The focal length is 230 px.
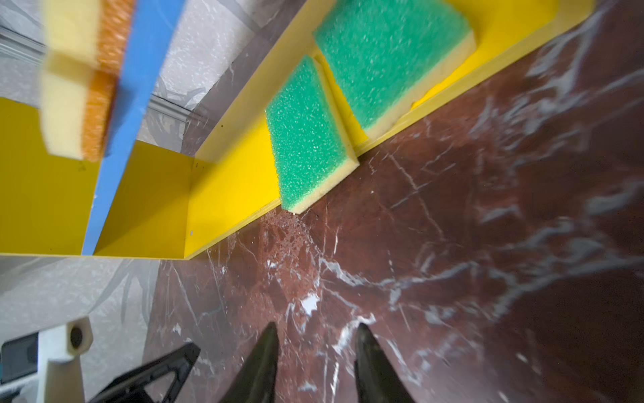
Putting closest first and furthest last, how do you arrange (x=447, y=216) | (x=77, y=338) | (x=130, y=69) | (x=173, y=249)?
(x=130, y=69) < (x=447, y=216) < (x=77, y=338) < (x=173, y=249)

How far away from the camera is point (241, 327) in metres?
0.26

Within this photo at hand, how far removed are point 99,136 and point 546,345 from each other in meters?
0.23

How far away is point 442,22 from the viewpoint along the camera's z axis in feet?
0.39

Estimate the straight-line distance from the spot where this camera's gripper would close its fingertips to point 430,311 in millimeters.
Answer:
73

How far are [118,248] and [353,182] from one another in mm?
379

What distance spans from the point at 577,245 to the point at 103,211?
0.32m

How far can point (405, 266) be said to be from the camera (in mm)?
140

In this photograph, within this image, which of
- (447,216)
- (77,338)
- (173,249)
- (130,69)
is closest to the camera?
(130,69)

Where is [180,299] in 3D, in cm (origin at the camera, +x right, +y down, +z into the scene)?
(-24.3, 16.4, 41.6)

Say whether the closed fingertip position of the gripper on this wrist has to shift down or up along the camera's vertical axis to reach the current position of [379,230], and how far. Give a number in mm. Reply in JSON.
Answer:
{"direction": "up", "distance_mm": 33}

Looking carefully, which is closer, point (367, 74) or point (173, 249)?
point (367, 74)

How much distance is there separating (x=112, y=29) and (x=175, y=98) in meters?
0.66

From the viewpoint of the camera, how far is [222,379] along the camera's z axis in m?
0.27

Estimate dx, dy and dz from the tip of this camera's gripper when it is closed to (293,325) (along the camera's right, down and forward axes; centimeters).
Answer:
(-1.6, 5.0, 10.5)

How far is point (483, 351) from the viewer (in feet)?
0.35

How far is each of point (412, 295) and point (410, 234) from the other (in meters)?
0.03

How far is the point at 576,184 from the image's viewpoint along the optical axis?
0.314 ft

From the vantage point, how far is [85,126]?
4.54 inches

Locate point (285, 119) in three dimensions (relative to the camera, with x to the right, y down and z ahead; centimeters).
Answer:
(-2.6, -7.1, 20.5)

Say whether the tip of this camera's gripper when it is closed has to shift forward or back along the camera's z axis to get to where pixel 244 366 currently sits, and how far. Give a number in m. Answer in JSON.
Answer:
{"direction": "back", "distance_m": 0.024}

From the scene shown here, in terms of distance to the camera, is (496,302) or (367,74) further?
(367,74)

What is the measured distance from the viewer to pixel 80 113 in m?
0.11

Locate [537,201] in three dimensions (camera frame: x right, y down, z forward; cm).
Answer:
(10.2, -0.1, 10.3)

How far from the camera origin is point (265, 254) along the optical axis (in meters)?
0.25

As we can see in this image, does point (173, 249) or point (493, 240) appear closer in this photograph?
point (493, 240)
